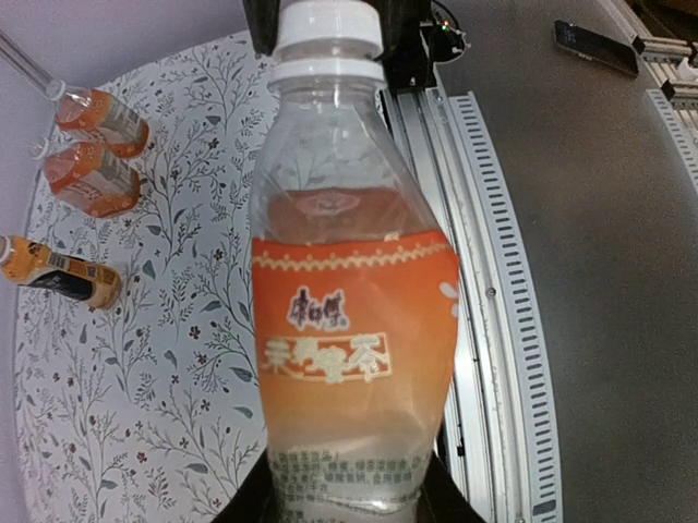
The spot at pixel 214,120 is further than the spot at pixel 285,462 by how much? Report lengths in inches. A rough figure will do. 19 inches
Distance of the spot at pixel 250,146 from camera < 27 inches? Yes
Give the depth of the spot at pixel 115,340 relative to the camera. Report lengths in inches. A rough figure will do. 18 inches
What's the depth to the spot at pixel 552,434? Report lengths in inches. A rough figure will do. 13 inches
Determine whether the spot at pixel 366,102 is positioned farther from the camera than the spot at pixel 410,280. Yes
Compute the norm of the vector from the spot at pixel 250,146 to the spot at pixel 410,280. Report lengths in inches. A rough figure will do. 20 inches
